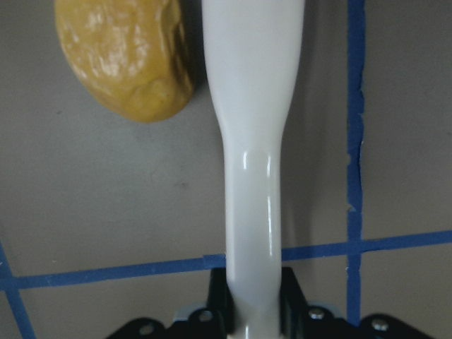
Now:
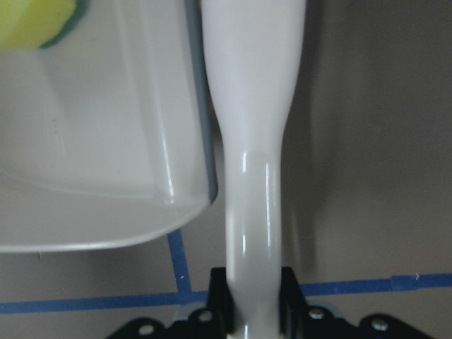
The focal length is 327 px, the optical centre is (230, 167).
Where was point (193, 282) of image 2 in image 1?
[12, 268]
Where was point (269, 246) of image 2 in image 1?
moved
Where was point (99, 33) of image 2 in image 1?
out of view
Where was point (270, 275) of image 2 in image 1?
moved
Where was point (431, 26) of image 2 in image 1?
hidden
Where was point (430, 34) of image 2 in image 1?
hidden
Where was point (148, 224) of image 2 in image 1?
out of view
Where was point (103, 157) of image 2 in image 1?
out of view
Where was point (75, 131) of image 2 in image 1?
out of view
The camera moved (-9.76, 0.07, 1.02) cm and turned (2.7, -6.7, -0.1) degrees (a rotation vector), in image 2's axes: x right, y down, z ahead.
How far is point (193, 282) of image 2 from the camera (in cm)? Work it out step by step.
Match in image 1: (12, 268)
Lens distortion: small
With the camera's turn undone = (12, 268) rotated by (-2.7, 6.7, 0.1) degrees = (61, 277)
Parallax in x = 61 - 193 = -132 px
Pixels from centre = 61 - 230 = -169 px
Depth = (focal length * move right - pixels from centre * move ahead) / parallax = (327 * (-9.76) - (-169) * 1.02) / (-132) = (-3191.52 - (-172.38)) / (-132) = -3019.14 / (-132) = 22.9 cm
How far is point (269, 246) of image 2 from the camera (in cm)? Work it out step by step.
Match in image 1: it moved, so can't triangulate
Estimated depth ~ 12.7 cm
